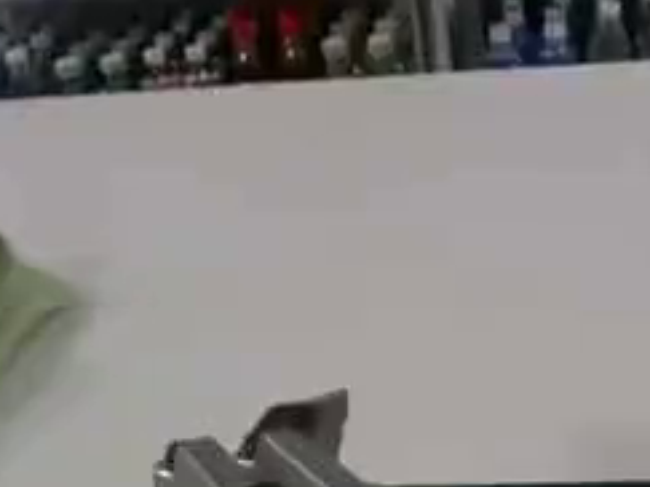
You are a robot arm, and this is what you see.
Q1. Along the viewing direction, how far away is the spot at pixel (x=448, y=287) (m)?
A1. 0.384 m

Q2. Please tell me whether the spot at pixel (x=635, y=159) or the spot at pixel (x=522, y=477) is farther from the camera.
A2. the spot at pixel (x=635, y=159)

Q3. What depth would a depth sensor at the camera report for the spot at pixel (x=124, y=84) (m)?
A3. 1.484 m

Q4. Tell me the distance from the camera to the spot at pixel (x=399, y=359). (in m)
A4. 0.349 m

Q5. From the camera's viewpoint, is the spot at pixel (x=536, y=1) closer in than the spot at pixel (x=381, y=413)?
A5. no

